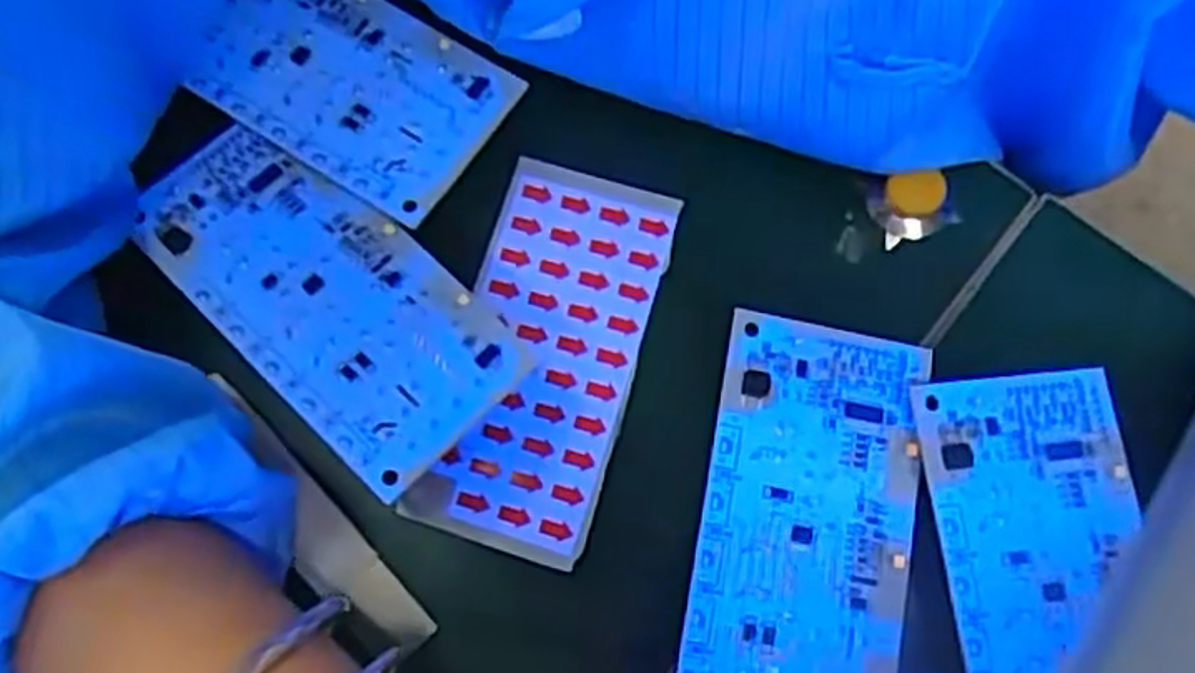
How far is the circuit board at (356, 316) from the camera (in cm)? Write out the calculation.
Edge pixels: (190, 157), (460, 438)
Real size: about 10.7 cm
Size in the image = sqrt((460 - 190)^2 + (438 - 157)^2) = 390 px
Focal length: about 1040 px
Depth = focal length * real size / size in the image = 1040 * 10.7 / 390 = 28.5 cm
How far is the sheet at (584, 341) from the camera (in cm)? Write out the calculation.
Edge pixels: (605, 179), (482, 544)
Real size: about 11.0 cm
Size in the image = sqrt((605 - 482)^2 + (544 - 179)^2) = 385 px
Depth = focal length * real size / size in the image = 1040 * 11.0 / 385 = 29.7 cm
